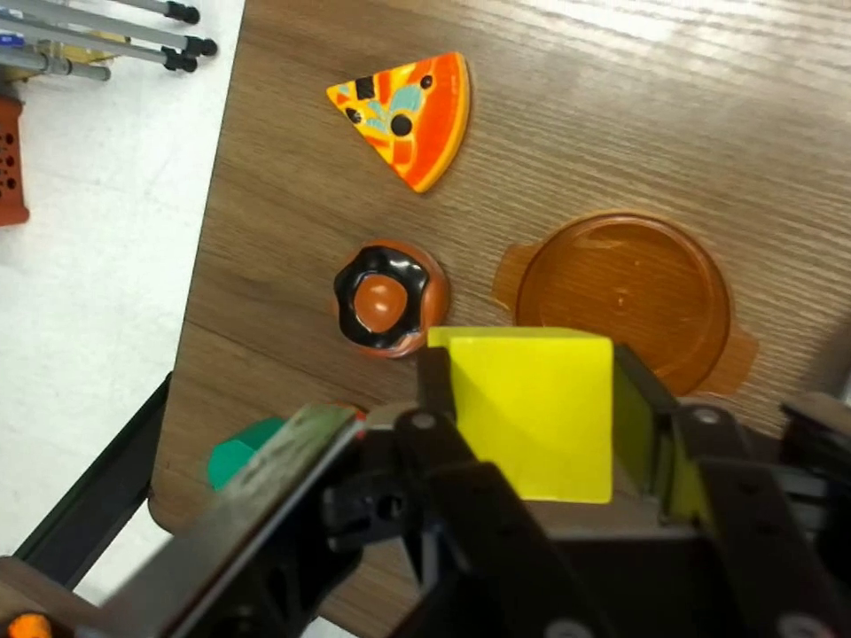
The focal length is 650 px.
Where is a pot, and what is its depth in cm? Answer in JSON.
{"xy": [624, 288], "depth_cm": 29.5}
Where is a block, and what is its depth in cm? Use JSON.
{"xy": [534, 420], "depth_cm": 15.8}
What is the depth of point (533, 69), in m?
0.30
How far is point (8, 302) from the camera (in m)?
1.37
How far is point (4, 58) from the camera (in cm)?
99.9
